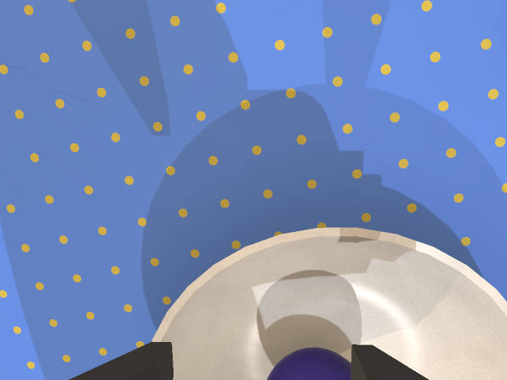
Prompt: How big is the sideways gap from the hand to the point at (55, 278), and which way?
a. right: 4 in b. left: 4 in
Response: b. left: 4 in

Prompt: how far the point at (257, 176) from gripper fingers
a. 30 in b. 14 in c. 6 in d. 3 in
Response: d. 3 in

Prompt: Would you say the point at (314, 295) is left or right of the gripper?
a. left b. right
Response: b. right

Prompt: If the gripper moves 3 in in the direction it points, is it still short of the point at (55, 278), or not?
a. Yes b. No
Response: b. No

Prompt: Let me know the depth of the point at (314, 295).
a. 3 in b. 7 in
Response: b. 7 in

